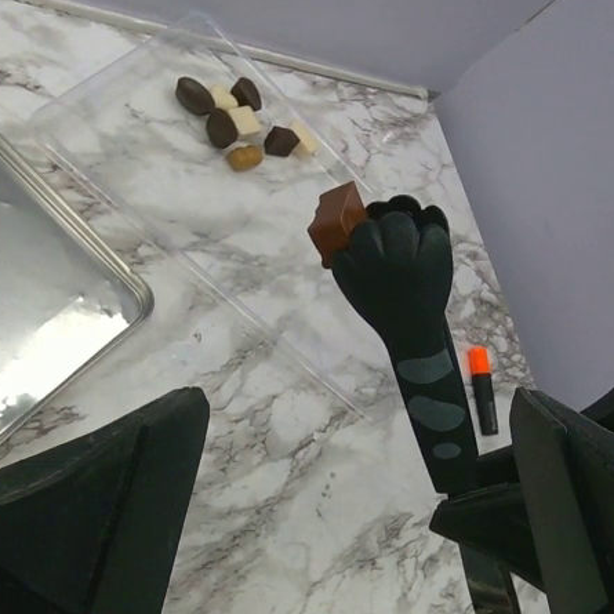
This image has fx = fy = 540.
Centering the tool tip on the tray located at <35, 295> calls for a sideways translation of 0.225 m to the left.
